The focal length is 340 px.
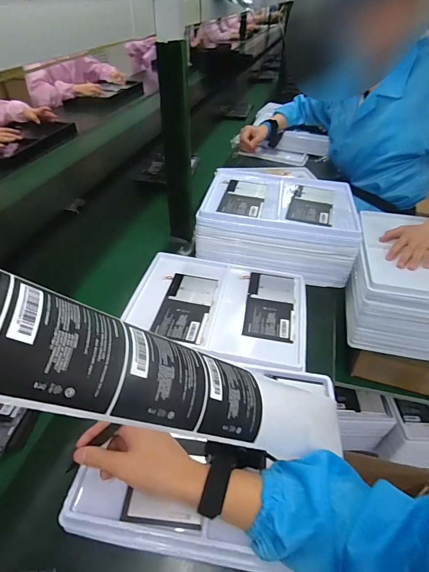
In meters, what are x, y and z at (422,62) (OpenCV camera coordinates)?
(0.518, -0.558, 0.837)

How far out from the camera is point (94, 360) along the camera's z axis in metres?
0.22

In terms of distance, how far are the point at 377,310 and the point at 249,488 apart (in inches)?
16.26

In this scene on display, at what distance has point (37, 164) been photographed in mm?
1225

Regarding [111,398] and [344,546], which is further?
[344,546]

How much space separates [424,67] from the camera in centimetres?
83.2

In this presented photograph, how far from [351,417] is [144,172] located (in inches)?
37.91

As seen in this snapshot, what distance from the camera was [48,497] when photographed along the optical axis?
413 mm

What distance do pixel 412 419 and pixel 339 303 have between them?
0.46 meters

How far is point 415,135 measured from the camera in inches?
34.50

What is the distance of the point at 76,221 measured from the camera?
87.9 cm

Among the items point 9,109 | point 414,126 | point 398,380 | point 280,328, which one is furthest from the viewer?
point 9,109

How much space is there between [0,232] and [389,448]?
4.398ft

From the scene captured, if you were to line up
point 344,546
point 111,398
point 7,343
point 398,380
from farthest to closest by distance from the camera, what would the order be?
point 398,380 → point 344,546 → point 111,398 → point 7,343

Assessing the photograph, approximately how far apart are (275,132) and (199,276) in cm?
76.3

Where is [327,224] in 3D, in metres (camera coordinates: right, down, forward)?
(0.223, -0.122, 0.664)

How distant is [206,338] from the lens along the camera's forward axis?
1.886 ft

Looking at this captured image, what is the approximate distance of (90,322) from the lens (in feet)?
0.76

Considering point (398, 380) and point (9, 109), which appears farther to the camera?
point (9, 109)

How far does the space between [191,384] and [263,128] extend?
1035 mm

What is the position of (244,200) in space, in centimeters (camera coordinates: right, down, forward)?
(6.5, -18.4, 72.7)

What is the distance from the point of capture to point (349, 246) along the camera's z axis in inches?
25.71

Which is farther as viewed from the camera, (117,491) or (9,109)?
(9,109)
